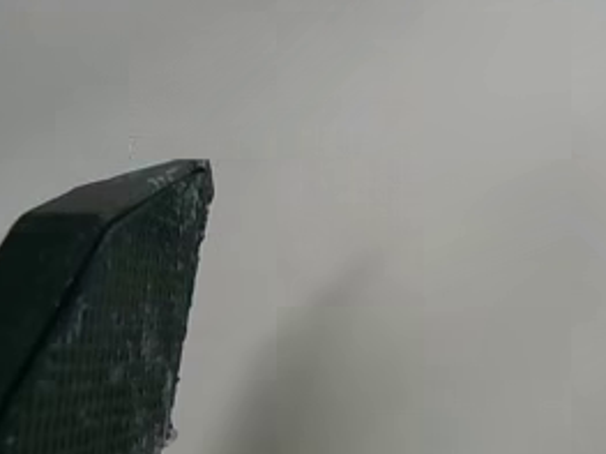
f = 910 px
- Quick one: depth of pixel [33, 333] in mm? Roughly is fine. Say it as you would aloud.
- Sixty-six millimetres
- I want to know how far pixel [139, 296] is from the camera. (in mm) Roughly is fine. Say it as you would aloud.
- Eighty-three millimetres
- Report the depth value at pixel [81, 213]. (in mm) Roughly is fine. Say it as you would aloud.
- Seventy-eight millimetres
